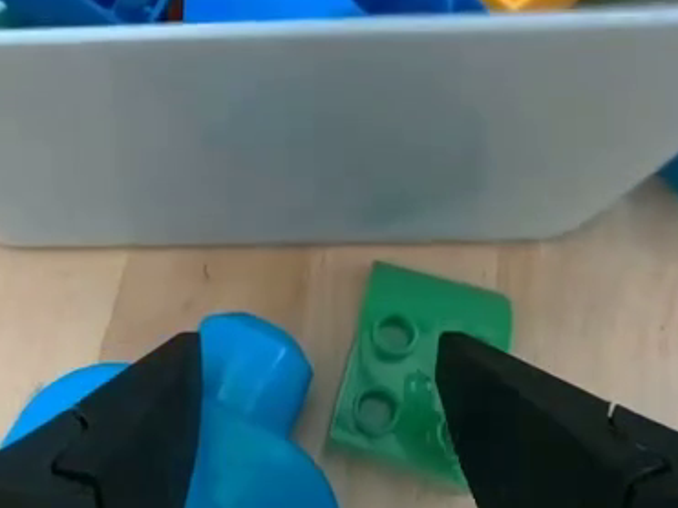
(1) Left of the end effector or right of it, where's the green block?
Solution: Right.
